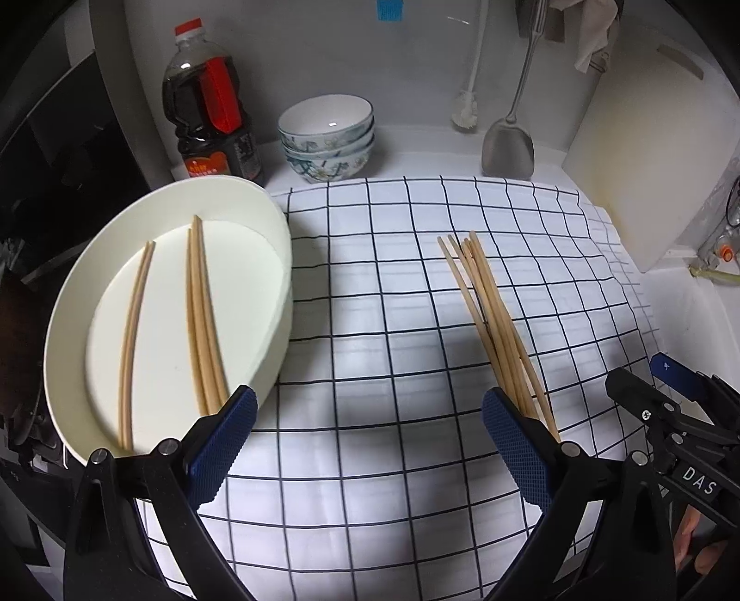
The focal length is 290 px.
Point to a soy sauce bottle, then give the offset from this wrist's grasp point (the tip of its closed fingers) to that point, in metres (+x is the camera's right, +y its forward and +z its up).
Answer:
(208,107), offset (-0.178, 0.084, 0.257)

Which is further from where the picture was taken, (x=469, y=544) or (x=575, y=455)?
(x=469, y=544)

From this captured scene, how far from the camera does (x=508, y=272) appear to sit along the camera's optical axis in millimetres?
283

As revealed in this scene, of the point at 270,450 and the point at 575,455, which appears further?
the point at 270,450

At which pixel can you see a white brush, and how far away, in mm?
[467, 107], 327 mm

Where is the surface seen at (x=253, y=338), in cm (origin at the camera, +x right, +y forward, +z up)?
(-9.4, 21.4, -2.3)

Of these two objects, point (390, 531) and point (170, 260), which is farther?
point (170, 260)

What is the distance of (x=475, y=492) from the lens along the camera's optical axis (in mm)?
177

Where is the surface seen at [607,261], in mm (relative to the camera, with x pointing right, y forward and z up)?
(337, 295, 68)

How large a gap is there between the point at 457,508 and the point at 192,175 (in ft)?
1.454

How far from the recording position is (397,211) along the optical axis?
0.311 m

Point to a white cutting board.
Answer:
(643,153)

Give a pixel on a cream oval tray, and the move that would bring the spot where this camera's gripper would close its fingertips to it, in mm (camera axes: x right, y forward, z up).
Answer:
(259,217), offset (-105, 115, 123)

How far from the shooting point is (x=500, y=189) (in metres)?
0.328

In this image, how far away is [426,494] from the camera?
177 mm

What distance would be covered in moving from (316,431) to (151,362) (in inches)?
6.34

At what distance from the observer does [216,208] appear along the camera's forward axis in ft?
0.870

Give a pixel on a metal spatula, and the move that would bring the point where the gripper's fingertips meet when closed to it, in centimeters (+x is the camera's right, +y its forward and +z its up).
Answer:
(508, 143), offset (19.3, 18.1, 26.6)

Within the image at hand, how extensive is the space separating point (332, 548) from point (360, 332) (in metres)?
0.181

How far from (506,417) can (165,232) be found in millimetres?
372

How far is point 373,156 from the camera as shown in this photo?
1.283 ft

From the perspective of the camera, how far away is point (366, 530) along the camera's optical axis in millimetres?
162
